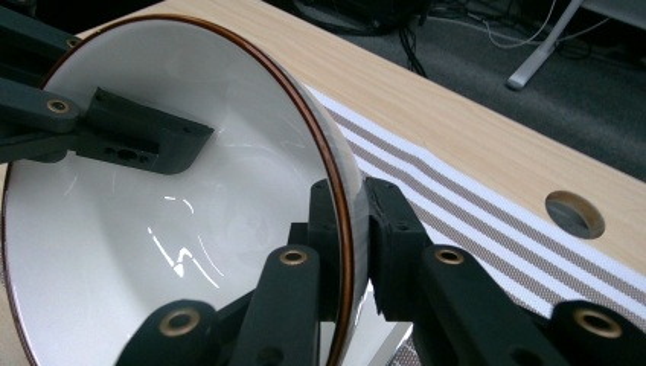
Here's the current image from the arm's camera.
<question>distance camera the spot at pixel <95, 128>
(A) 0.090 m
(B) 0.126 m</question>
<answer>A</answer>
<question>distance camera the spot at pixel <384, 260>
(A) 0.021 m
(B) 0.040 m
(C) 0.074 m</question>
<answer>C</answer>
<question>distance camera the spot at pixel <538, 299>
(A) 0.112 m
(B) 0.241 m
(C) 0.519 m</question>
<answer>B</answer>
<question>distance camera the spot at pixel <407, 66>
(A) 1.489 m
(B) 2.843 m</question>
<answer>A</answer>
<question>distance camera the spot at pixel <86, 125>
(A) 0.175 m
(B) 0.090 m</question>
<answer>B</answer>
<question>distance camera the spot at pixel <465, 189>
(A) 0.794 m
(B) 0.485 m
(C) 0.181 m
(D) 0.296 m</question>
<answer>D</answer>
